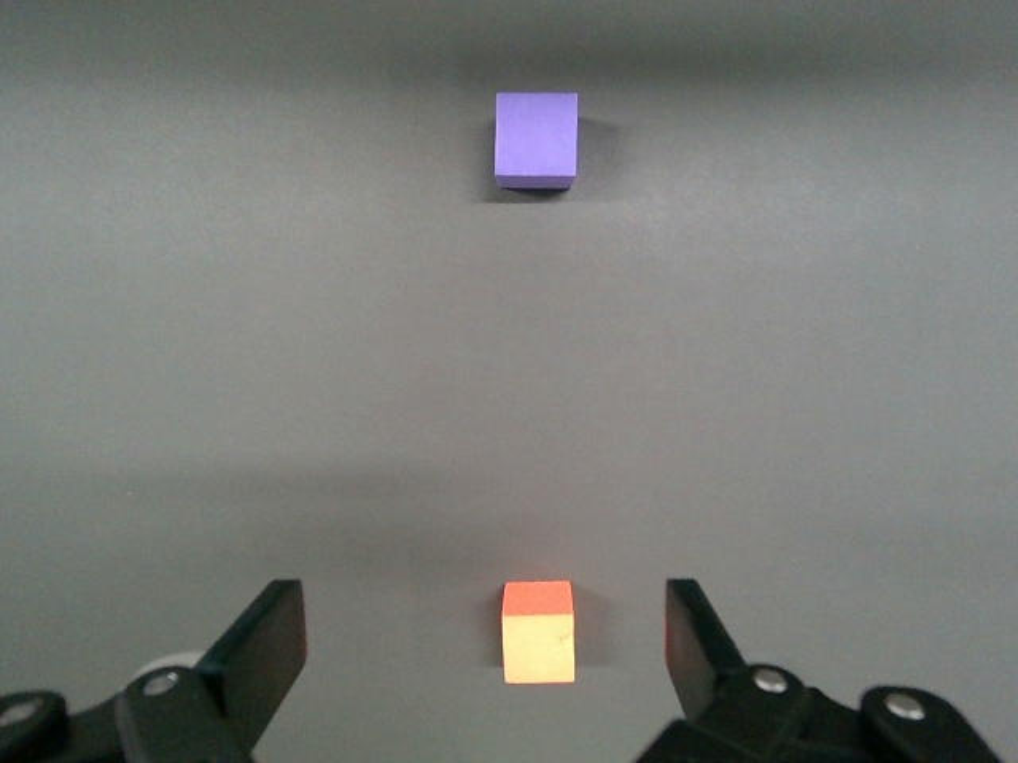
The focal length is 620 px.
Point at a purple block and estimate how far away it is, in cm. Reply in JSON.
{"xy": [536, 139], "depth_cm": 46.4}
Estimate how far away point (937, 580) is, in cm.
56.2
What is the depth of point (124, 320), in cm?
55.1
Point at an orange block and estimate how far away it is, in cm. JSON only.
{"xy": [536, 631], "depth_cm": 51.3}
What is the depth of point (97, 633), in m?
0.598
